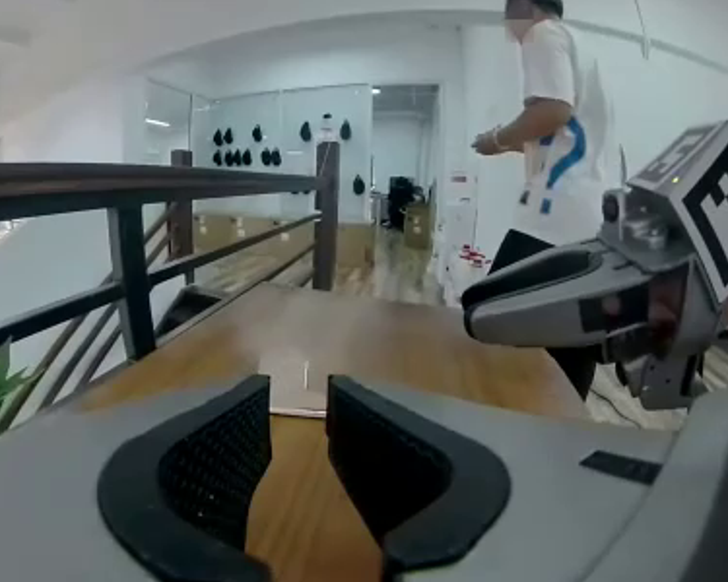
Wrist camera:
The camera sees pixel 191,68 at a depth of 8.8 ft.
Going straight from pixel 455,90 to pixel 78,191 covers 13.0 ft.
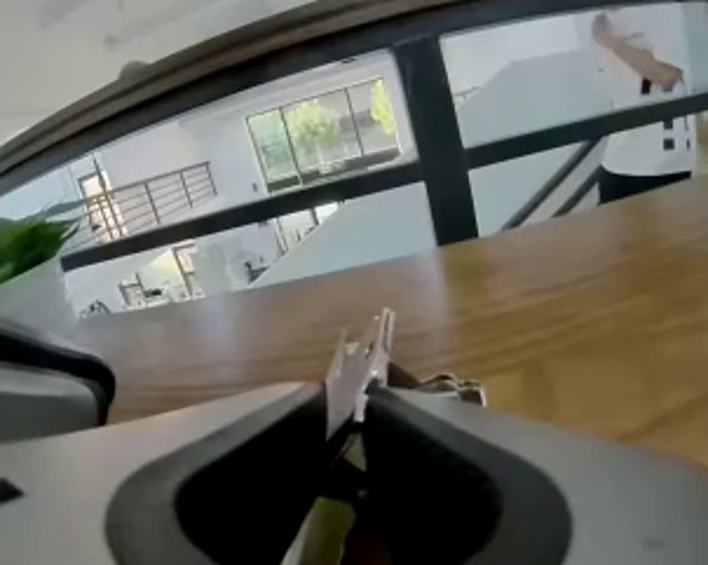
The camera sees pixel 254,83 at a depth of 1.3 ft.
Going straight from pixel 453,212 to pixel 554,78 covers 6.2 ft.
